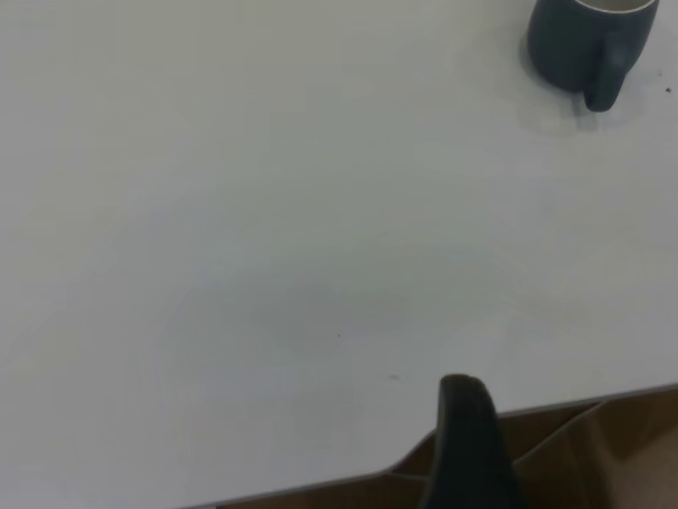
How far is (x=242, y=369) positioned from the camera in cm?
47.4

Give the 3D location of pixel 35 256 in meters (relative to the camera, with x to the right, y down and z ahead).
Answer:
(-0.225, 0.002, 0.514)

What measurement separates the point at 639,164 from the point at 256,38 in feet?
1.108

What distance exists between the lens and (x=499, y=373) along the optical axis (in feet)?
1.543

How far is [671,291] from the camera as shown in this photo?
0.496 m

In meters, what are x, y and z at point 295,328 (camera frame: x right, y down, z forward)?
(-0.031, 0.053, 0.487)

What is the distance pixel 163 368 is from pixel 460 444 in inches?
15.78

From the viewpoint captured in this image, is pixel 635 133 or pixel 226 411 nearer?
pixel 226 411

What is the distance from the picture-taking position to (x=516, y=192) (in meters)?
0.534

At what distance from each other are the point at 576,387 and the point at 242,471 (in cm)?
23.2

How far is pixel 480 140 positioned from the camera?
21.87 inches

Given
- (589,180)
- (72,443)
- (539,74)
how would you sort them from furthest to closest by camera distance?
(539,74) → (589,180) → (72,443)

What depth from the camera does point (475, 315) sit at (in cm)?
48.9

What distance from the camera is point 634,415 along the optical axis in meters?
1.188

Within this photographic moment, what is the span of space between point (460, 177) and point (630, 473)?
2.767 ft

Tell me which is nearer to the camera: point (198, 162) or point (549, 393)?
point (549, 393)

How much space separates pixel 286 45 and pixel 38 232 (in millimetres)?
258

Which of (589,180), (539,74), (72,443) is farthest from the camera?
(539,74)

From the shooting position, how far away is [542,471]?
1152 millimetres

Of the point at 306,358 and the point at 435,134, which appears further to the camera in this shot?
the point at 435,134

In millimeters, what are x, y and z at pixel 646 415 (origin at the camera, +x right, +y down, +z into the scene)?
(536, 282, 1187)

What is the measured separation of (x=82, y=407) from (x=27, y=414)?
0.037 meters

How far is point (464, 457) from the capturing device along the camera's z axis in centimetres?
10.0
